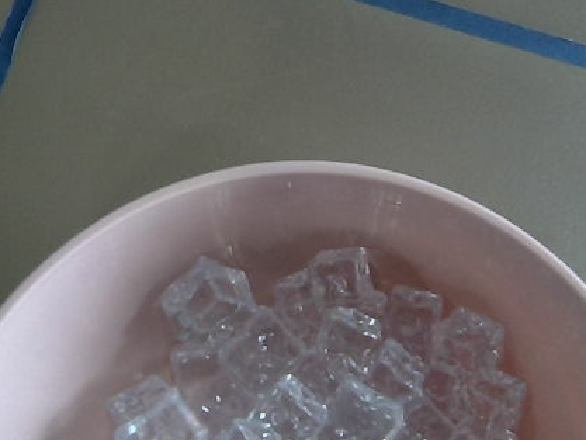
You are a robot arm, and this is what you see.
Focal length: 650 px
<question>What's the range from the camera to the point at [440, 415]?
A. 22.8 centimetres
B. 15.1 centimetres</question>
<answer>A. 22.8 centimetres</answer>
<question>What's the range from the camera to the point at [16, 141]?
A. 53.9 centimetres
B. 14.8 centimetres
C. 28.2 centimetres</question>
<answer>C. 28.2 centimetres</answer>
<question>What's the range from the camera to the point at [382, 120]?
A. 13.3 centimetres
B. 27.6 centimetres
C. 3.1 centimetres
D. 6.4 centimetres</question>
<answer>B. 27.6 centimetres</answer>
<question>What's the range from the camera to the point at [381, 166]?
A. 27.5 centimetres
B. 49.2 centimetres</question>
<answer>A. 27.5 centimetres</answer>
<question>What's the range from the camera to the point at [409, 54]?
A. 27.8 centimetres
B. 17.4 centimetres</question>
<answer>A. 27.8 centimetres</answer>
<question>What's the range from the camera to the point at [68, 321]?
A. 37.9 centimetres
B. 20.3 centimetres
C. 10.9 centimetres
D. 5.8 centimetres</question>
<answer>B. 20.3 centimetres</answer>
